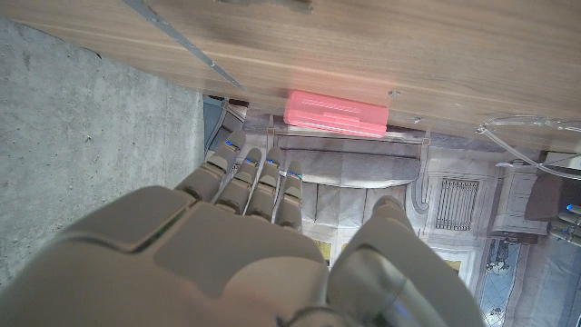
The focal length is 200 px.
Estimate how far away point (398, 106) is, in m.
0.39
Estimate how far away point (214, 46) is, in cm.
22.2
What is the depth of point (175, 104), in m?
0.61
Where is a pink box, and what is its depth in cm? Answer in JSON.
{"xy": [318, 112], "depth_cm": 38.5}
